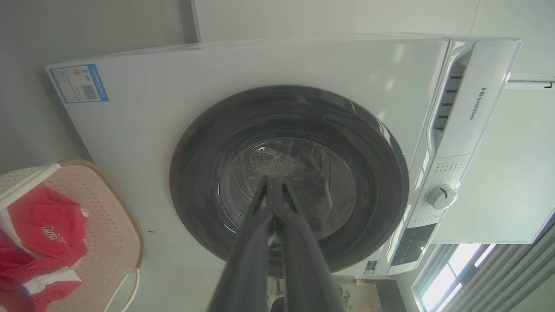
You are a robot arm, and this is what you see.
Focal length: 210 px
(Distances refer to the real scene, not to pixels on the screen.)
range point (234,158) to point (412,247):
531 mm.
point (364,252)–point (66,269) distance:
574 mm.
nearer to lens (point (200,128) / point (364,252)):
Point (200,128).
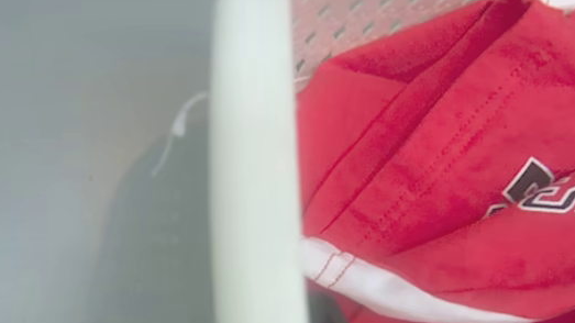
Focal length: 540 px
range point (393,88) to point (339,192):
47 mm.
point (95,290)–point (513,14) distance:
185 mm.
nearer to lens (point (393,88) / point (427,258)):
Point (427,258).
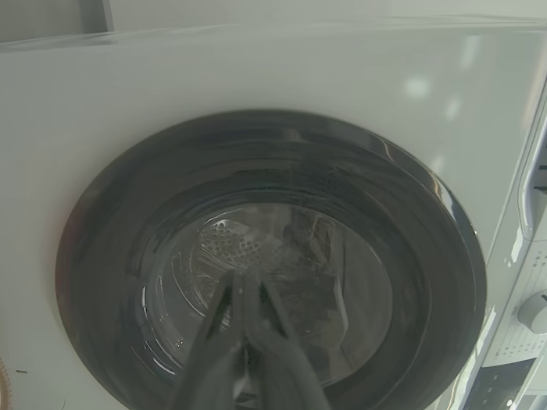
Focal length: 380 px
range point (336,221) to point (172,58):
223 mm.
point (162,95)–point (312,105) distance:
138 mm.
